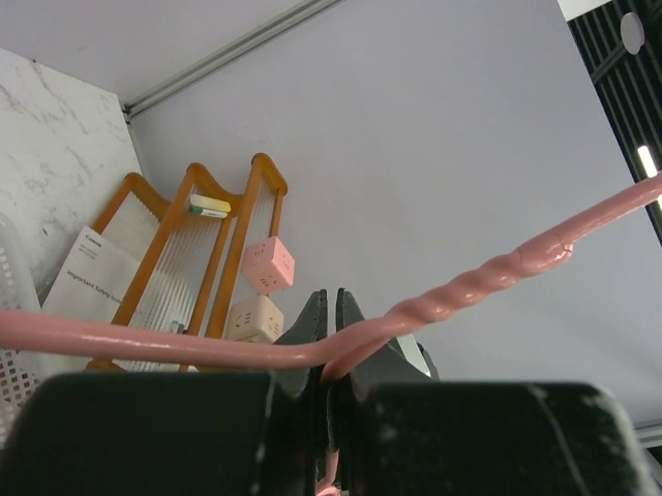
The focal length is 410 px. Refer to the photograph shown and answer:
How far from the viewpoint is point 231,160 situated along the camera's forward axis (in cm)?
94.0

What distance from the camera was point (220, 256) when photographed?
2.700 feet

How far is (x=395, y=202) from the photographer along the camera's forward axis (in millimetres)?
838

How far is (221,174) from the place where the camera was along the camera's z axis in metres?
0.95

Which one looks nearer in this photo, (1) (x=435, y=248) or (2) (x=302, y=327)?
(2) (x=302, y=327)

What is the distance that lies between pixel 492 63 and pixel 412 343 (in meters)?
0.69

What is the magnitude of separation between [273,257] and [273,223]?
0.670 feet

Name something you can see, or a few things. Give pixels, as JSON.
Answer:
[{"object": "pink hanger", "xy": [156, 346]}]

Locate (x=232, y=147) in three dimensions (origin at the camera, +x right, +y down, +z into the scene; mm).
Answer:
(-243, -238, 938)

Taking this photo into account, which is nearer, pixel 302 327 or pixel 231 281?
pixel 302 327

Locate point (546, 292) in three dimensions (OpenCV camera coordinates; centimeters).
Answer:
(39.8, 8.2, 76.4)

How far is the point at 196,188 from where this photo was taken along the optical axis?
2.716ft

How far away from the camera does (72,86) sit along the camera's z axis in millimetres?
821

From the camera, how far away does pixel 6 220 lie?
499 mm

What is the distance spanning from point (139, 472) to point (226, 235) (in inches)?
33.71

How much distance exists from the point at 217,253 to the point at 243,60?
0.45m

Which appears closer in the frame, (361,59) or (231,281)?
(231,281)

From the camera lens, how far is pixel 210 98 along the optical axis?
94.6 centimetres
